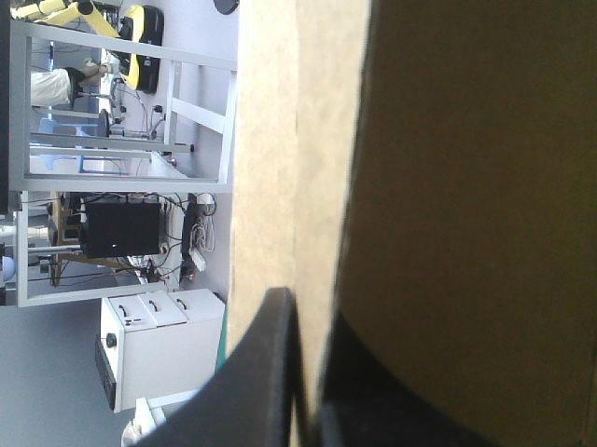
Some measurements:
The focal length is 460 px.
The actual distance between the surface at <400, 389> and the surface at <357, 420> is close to 1.2 centimeters.
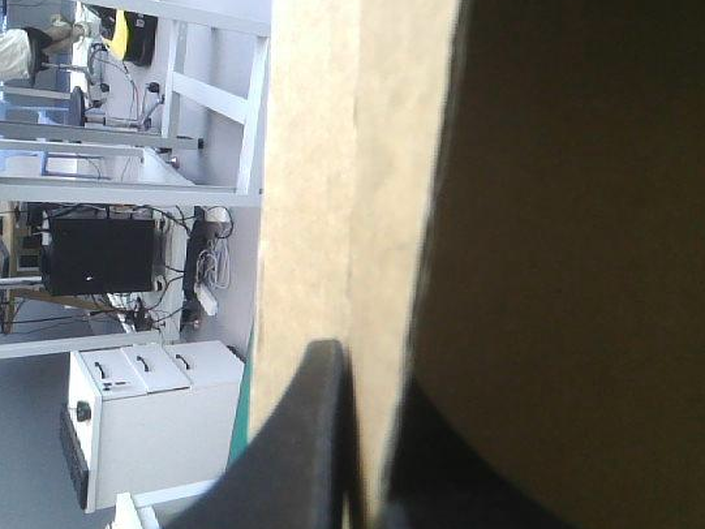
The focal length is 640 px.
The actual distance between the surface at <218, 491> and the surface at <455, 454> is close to 2.8 centimeters.
